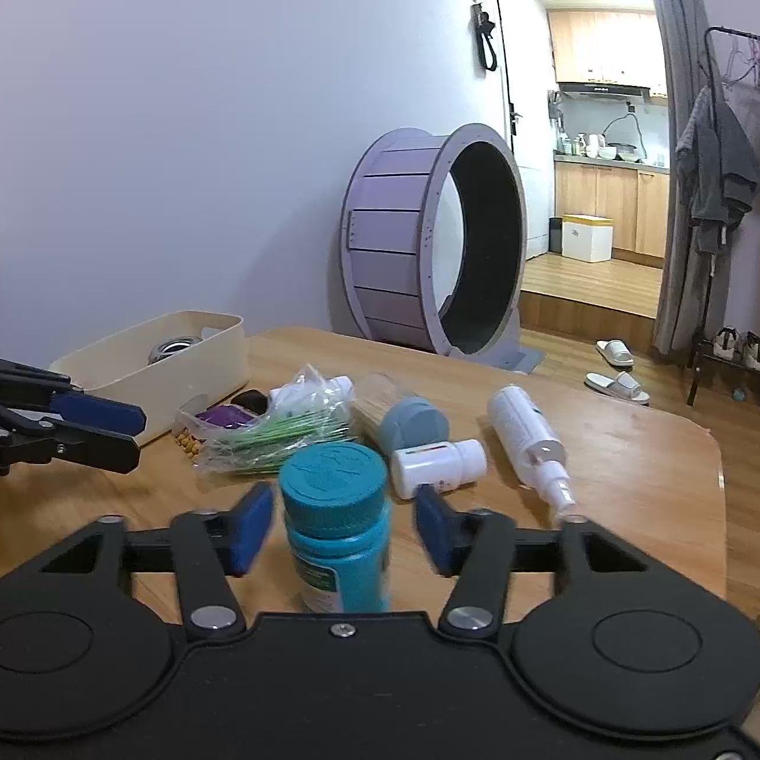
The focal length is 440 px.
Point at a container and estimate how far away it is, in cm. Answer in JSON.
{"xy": [332, 486], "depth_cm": 16.9}
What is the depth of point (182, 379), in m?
0.382
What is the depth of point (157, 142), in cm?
83.4
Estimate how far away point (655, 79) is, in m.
2.013
